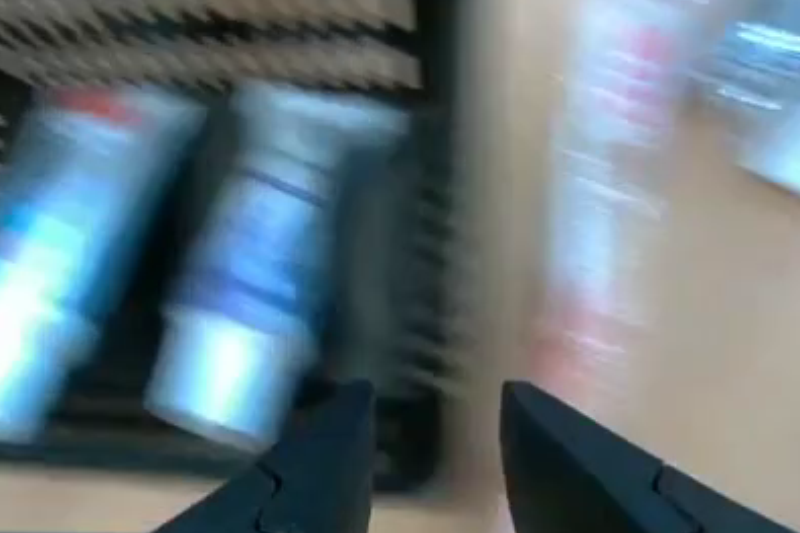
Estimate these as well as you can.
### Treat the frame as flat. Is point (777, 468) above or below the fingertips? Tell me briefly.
Point (777, 468) appears below the fingertips in the frame.

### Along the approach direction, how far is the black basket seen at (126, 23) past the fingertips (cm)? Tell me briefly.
I'd say 7.6 centimetres.

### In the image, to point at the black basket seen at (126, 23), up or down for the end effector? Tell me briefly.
Go up to aim at the black basket seen at (126, 23).

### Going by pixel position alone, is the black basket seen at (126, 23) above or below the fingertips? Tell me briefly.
In the picture, the black basket seen at (126, 23) is above the fingertips.

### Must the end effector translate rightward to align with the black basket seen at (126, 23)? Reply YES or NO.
NO.

